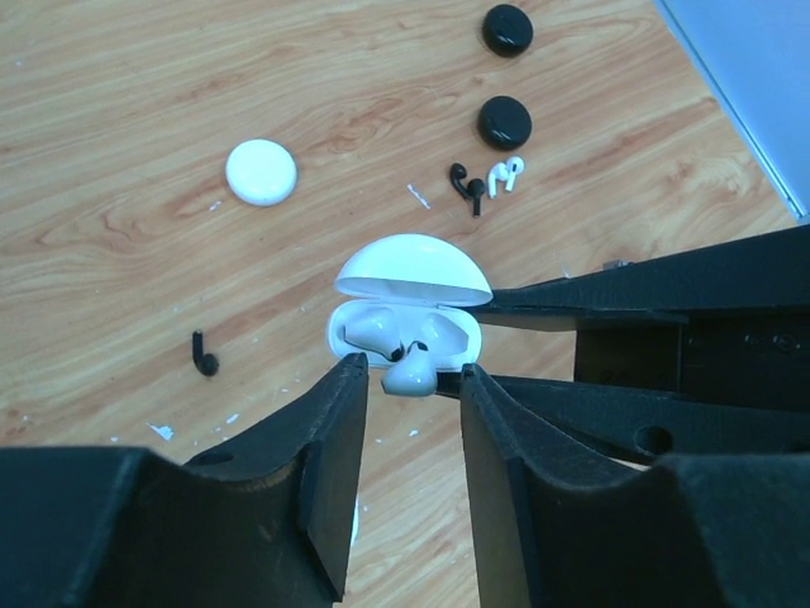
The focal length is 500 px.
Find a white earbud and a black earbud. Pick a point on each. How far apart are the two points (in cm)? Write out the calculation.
White earbud: at (411, 379), depth ≈ 14.5 cm
Black earbud: at (206, 361), depth ≈ 32.2 cm
Difference across the image ≈ 13.5 cm
Depth difference = 32.2 − 14.5 = 17.7 cm
Total distance = √(difference across the image² + depth difference²) = √(13.5² + 17.7²) = 22.3 cm
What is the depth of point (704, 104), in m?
0.530
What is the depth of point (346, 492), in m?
0.116
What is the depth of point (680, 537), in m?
0.032
